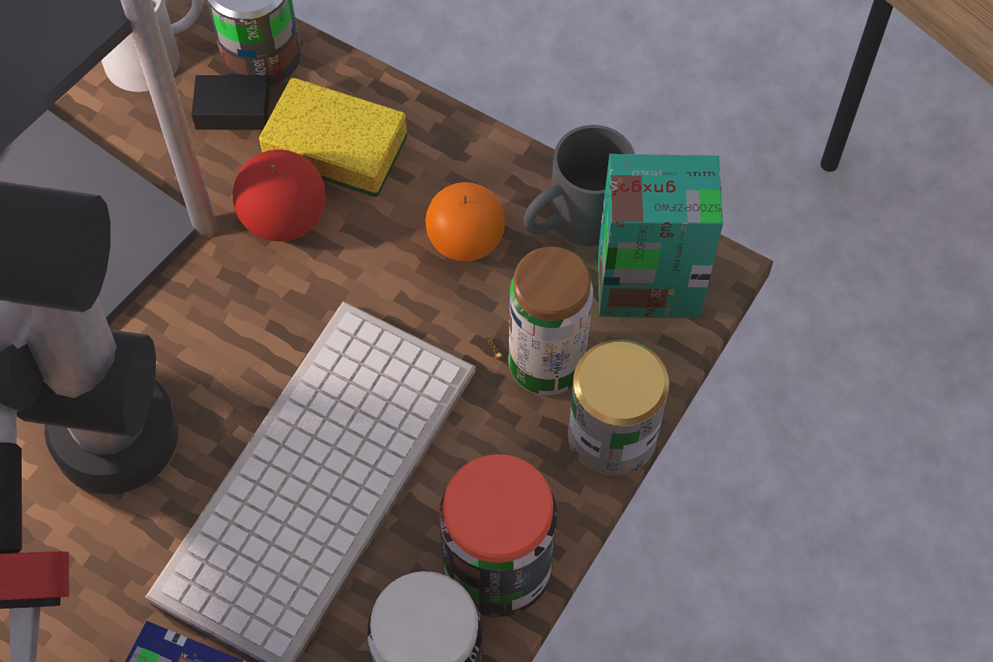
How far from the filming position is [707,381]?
7.880 feet

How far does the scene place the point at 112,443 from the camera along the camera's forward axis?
1.289 m

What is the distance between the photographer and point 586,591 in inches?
88.76

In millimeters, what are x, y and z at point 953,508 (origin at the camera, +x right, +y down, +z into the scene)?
(651, 252, 2312)

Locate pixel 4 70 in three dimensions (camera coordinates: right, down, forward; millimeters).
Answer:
(-347, -184, 1145)

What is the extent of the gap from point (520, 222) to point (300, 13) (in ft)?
4.530

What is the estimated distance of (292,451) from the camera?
1.329m

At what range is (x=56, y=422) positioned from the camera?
48.53 inches

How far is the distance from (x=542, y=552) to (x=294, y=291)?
1.207 feet

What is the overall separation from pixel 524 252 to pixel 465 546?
0.353 metres

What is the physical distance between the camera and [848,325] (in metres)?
2.445

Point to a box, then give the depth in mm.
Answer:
[659,235], 1278 mm

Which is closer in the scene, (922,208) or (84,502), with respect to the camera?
(84,502)

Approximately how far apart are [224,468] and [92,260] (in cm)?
29.8

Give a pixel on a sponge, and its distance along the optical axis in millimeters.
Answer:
[337, 135], 1445 millimeters

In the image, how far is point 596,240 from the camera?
1428mm

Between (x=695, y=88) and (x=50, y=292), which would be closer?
(x=50, y=292)

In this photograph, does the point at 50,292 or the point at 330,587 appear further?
the point at 330,587

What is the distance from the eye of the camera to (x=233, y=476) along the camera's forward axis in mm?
1319
